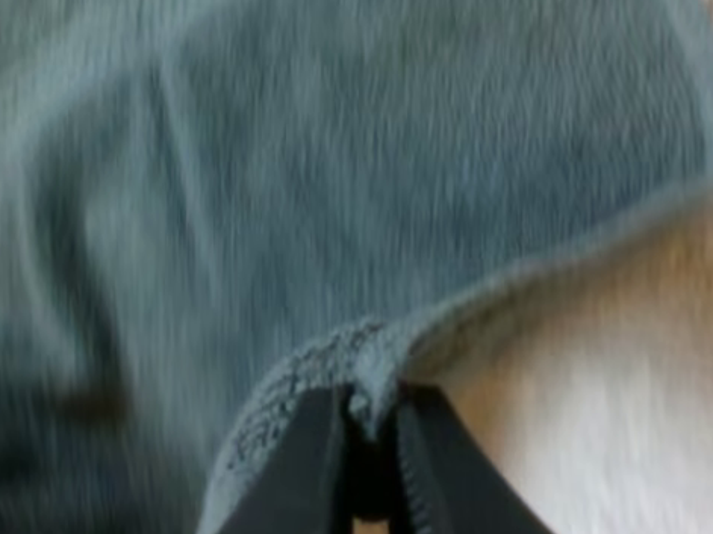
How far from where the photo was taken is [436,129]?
24.4 centimetres

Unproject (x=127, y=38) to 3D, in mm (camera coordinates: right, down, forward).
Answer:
(-73, -73, 292)

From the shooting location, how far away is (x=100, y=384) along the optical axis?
0.305 m

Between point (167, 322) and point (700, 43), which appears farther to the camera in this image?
point (167, 322)

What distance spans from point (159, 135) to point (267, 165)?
0.139 ft

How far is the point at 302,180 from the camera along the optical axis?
264 mm

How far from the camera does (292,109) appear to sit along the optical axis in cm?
26.5

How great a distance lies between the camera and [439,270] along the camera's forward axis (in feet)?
0.809

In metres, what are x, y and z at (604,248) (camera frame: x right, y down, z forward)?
(0.060, -0.004, 0.226)

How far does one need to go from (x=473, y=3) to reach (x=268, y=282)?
9.8 centimetres

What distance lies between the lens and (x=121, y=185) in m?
0.296

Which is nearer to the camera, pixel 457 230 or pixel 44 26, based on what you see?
pixel 457 230

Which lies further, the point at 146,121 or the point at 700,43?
the point at 146,121

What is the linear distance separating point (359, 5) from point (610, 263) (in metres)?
0.098

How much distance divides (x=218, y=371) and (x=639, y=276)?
5.02 inches

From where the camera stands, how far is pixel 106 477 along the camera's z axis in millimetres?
306

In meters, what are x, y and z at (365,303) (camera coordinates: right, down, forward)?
(0.003, 0.010, 0.257)

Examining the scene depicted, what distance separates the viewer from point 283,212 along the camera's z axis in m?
0.268

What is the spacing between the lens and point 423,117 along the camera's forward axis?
245 mm

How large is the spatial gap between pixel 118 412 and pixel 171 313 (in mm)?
41

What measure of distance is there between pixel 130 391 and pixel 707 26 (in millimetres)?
199
